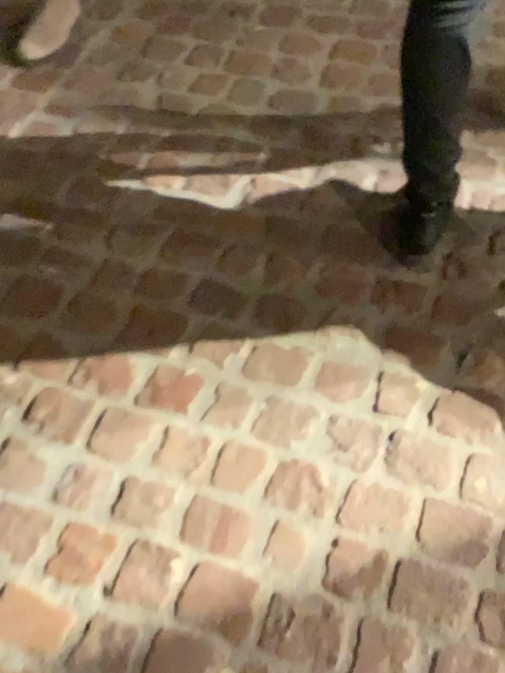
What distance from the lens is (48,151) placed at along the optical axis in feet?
6.89

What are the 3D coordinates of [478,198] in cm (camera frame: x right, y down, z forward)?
(43, -27, 196)

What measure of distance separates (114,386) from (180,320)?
0.18 metres

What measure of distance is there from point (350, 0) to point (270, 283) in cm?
103

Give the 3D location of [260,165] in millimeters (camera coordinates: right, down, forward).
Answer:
(17, -349, 2052)

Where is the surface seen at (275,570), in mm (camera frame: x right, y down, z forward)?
(31, 325, 1424)

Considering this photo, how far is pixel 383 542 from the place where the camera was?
4.77 ft

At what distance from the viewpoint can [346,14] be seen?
2.45 metres

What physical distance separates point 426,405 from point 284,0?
4.30 ft

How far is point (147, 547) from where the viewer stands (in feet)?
4.76

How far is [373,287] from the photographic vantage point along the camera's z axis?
1.80 meters

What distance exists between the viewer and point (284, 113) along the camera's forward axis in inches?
85.6

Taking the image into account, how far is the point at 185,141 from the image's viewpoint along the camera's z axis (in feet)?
6.94

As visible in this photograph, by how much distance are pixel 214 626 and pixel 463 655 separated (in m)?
0.33

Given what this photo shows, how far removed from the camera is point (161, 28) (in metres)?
2.42

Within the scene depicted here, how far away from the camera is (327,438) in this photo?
158 cm
